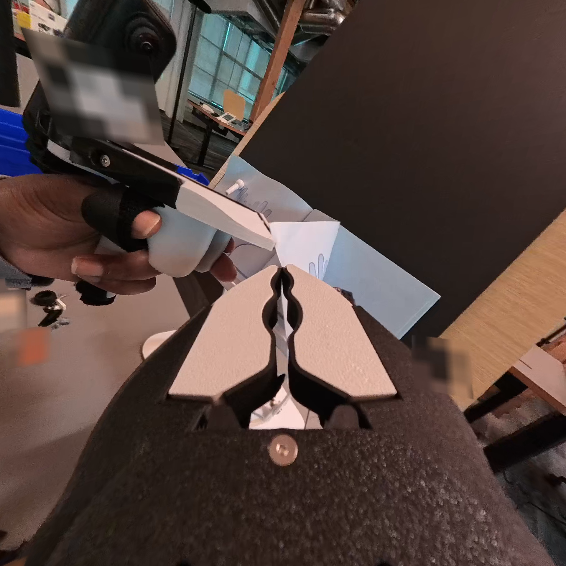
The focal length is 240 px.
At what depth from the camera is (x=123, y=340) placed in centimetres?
32.7

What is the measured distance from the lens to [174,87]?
4.989 meters

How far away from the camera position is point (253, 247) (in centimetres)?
24.5

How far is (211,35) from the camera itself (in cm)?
499.1

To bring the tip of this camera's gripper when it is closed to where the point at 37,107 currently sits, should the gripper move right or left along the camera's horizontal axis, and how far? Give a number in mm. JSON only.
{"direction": "left", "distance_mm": 148}

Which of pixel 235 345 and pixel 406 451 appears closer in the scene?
pixel 406 451

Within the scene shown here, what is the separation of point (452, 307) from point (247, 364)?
6.78 inches

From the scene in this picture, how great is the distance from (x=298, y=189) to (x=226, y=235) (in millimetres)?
116

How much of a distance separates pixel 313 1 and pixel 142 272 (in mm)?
5293

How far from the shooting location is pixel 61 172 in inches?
6.00

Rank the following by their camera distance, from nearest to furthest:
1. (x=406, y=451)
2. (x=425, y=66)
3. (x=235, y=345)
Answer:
(x=406, y=451), (x=235, y=345), (x=425, y=66)

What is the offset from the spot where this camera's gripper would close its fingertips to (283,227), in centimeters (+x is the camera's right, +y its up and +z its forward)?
(0.0, 2.6, 0.2)

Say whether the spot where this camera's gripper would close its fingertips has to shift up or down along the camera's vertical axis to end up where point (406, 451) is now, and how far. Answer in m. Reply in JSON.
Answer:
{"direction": "down", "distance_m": 0.043}

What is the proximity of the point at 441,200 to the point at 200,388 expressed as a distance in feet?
0.722

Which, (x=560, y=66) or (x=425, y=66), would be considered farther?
(x=425, y=66)

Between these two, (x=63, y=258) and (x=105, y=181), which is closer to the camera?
(x=105, y=181)

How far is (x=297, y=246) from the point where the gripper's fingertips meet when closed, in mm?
21

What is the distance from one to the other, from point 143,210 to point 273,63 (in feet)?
15.765

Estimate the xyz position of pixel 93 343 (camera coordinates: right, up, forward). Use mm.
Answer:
(-243, -78, 305)

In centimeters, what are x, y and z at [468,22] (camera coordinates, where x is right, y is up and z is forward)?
(16.8, 23.6, 21.5)

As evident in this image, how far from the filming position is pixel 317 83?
10.51 inches

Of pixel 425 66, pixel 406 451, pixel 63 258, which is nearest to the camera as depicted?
pixel 406 451

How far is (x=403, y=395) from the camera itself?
0.064 meters

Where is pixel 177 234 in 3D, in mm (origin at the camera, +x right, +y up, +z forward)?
(-60, 28, 136)

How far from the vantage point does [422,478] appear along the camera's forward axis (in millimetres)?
45

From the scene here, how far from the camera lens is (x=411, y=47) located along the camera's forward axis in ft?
0.758
